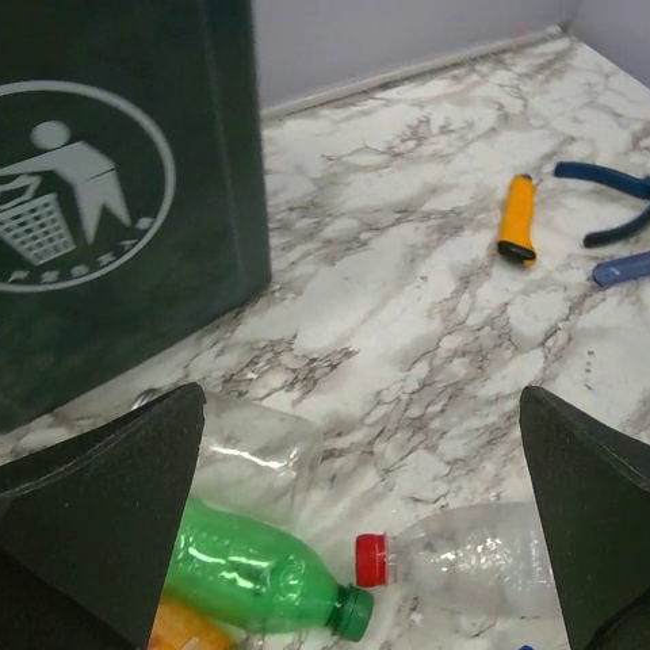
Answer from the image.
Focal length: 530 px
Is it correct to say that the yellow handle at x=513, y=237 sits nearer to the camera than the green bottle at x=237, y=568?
No

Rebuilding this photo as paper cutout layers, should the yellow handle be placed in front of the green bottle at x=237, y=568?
No

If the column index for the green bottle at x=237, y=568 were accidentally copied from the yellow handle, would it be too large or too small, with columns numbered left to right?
Too large

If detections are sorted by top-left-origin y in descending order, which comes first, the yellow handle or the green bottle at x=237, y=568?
The green bottle

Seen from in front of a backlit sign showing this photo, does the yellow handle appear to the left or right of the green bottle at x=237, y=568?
Right

